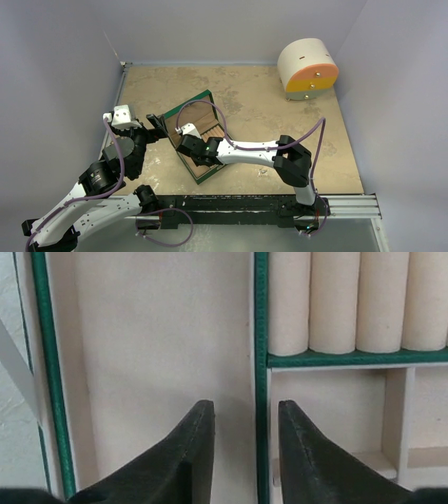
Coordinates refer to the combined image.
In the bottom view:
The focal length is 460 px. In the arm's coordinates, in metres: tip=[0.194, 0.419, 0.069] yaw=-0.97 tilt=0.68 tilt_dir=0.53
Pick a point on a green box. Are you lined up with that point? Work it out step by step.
Green box: pixel (261, 260)
Going straight down, the gripper lands at: (246, 409)
Gap right in the image ≈ 0.005 m
Gap up in the image ≈ 0.048 m
Image right, in the arm's axes = (cos(yaw), sin(yaw)) = (cos(-0.97), sin(-0.97)) = (0.565, -0.825)
Image up, in the arm's axes = (-sin(yaw), cos(yaw)) = (0.825, 0.565)
Move = gap right * image right + gap up * image up = 0.005 * (0.565, -0.825) + 0.048 * (0.825, 0.565) = (0.042, 0.023) m
Target = tip + move = (0.194, 0.419) + (0.042, 0.023) = (0.236, 0.442) m
Distance to move = sqrt(0.042^2 + 0.023^2) = 0.048 m
Lined up (within 0.02 m)? 0.048 >= 0.02, so no
